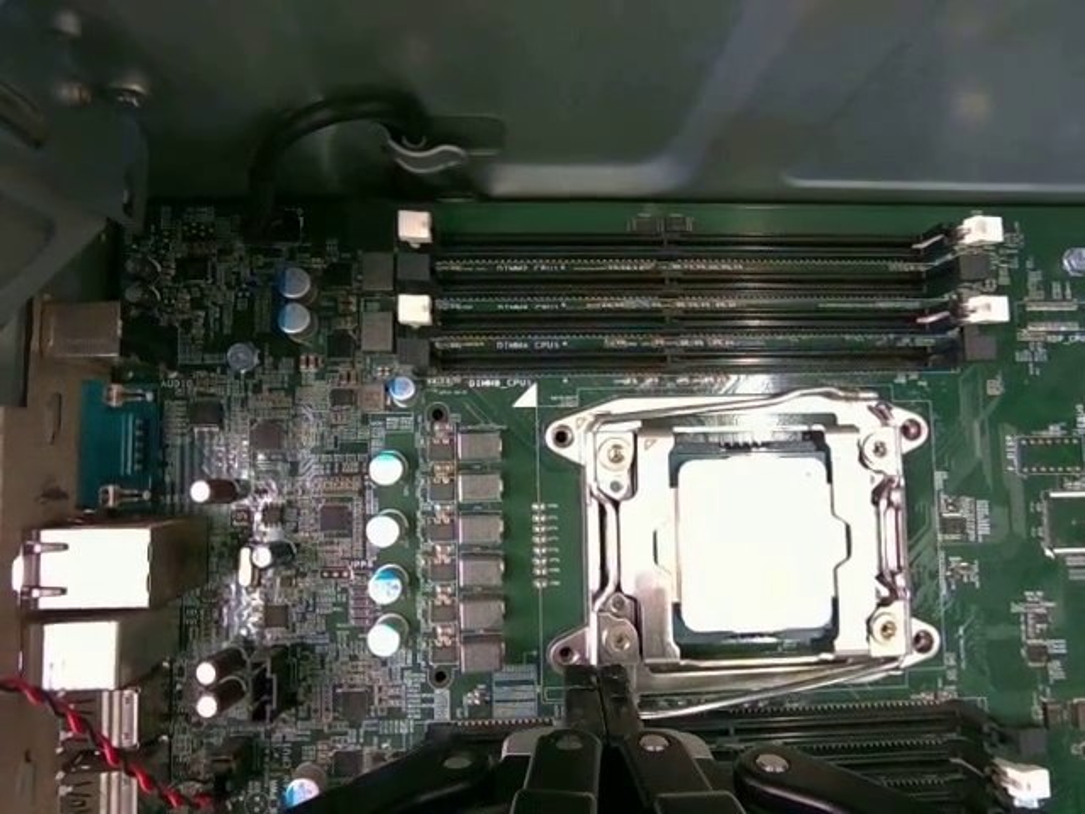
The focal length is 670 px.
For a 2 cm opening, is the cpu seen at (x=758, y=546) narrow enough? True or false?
False
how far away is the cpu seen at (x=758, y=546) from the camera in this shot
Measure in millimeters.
168 mm
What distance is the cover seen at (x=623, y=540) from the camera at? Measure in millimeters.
168 mm
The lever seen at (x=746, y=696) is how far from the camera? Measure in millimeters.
171 mm
